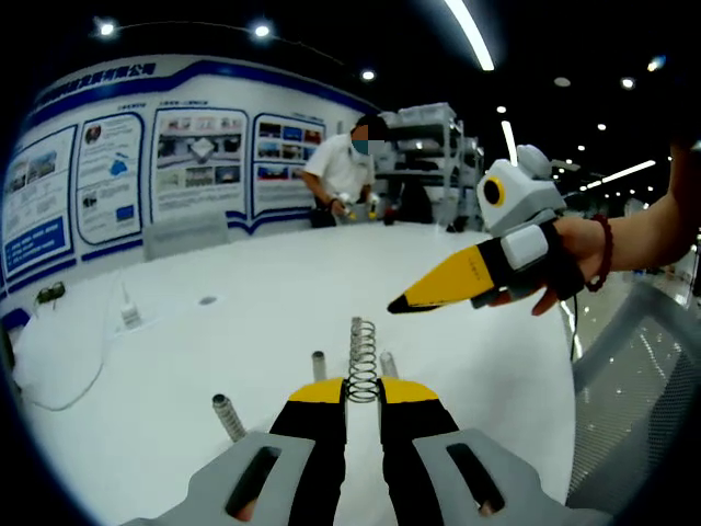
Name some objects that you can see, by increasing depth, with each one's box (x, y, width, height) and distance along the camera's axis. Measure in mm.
1. metal spring cylinder: [212, 393, 34, 50], 126 mm
2. metal spring cylinder: [312, 351, 14, 31], 195 mm
3. metal spring cylinder: [380, 352, 19, 26], 254 mm
4. grey mesh chair: [143, 213, 86, 48], 767 mm
5. white plastic bin: [399, 102, 58, 23], 1938 mm
6. white plastic bin: [379, 112, 21, 15], 2302 mm
7. white plastic bin: [376, 151, 22, 21], 2542 mm
8. white plastic bin: [461, 167, 17, 20], 3009 mm
9. white plastic bin: [398, 138, 45, 18], 3476 mm

